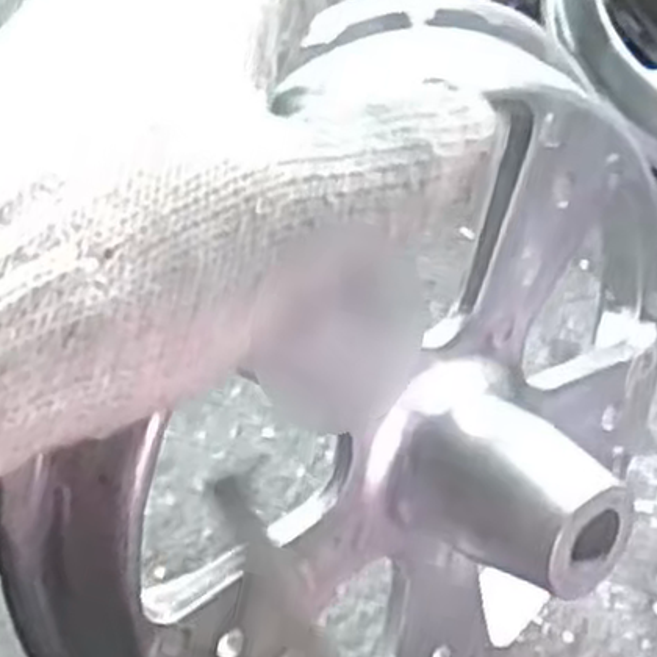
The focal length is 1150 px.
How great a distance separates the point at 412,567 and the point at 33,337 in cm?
15.8

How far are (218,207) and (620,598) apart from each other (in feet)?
0.875

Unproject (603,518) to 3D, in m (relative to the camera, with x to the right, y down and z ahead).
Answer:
(0.062, 0.043, 0.267)

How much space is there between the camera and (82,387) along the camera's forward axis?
0.193 meters

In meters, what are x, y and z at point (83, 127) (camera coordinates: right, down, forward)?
(-0.043, -0.035, 0.196)

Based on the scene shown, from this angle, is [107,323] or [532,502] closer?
[107,323]

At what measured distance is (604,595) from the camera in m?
0.408

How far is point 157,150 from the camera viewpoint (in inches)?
7.68

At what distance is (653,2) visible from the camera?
1.938ft

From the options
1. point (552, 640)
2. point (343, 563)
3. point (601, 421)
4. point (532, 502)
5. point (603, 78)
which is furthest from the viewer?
point (603, 78)

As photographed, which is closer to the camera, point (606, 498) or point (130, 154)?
point (130, 154)

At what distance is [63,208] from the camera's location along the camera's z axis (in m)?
0.188

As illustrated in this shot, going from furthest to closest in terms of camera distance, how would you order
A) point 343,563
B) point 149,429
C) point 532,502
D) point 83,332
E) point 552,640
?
1. point 552,640
2. point 343,563
3. point 532,502
4. point 149,429
5. point 83,332

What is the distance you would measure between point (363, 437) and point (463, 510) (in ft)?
0.094

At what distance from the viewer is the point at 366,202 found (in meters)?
0.218

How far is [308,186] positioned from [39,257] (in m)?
0.052

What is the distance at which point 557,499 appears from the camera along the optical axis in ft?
0.863

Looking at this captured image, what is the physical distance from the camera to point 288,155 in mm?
208

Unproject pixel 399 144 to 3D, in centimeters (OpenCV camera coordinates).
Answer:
(1.4, -3.6, 22.6)

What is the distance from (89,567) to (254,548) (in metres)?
0.041

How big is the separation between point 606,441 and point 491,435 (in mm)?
86

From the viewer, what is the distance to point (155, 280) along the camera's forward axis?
0.631ft

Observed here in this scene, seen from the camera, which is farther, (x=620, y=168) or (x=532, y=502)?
(x=620, y=168)
